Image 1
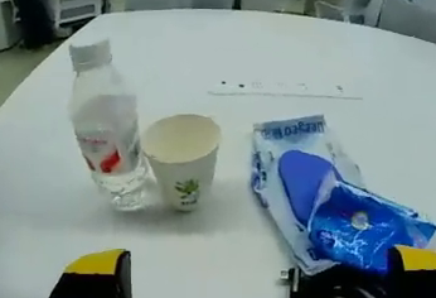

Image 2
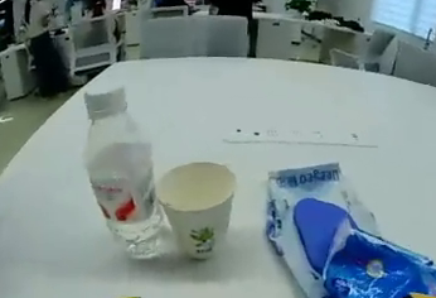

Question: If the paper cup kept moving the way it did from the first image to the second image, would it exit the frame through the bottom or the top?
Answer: the bottom

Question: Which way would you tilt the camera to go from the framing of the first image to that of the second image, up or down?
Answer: up

